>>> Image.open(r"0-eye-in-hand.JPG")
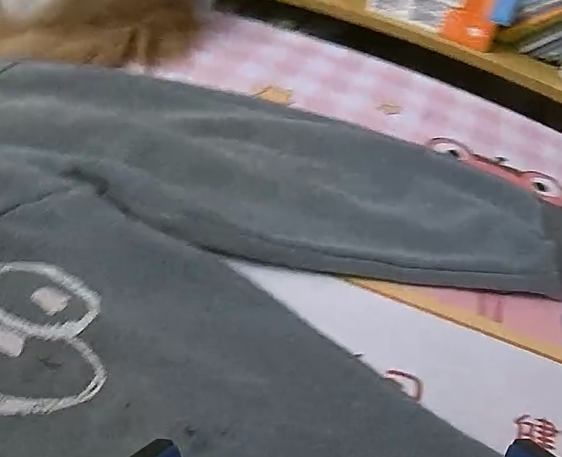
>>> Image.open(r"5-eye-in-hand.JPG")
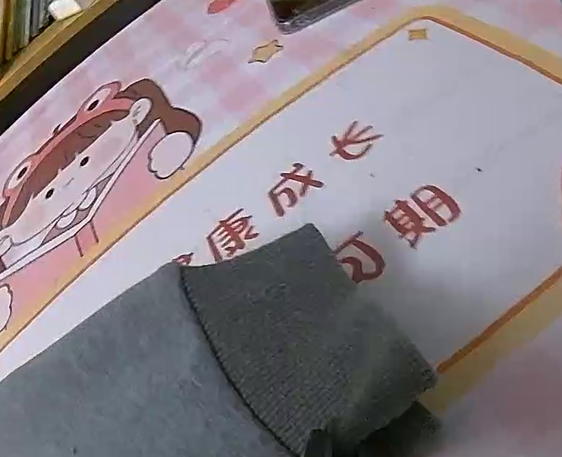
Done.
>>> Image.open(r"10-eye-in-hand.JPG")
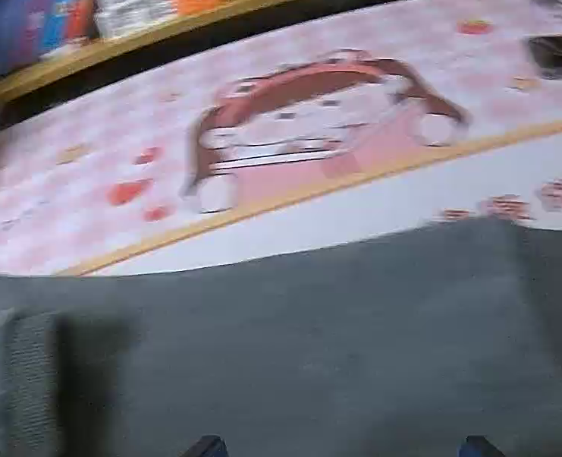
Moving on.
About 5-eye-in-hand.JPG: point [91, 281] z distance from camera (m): 0.316
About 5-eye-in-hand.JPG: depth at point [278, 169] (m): 0.294
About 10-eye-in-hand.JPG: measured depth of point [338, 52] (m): 0.537
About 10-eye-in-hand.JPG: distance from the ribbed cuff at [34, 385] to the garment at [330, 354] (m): 0.137
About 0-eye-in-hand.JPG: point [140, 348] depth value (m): 0.291
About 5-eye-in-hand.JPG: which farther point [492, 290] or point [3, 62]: point [3, 62]
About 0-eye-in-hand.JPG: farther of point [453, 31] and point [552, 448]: point [453, 31]
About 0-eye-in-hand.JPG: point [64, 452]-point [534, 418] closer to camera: point [64, 452]
